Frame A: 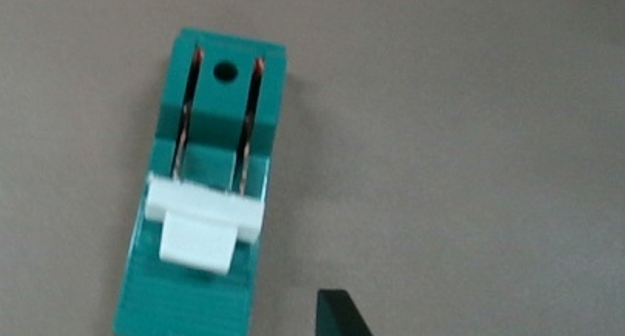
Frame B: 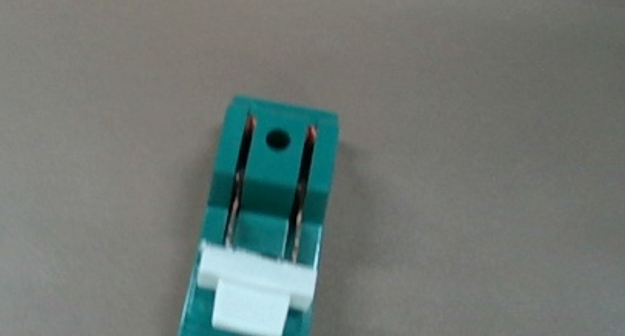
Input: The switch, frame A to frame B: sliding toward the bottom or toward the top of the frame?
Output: toward the bottom
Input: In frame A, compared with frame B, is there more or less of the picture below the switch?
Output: more
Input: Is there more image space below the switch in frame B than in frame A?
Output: no
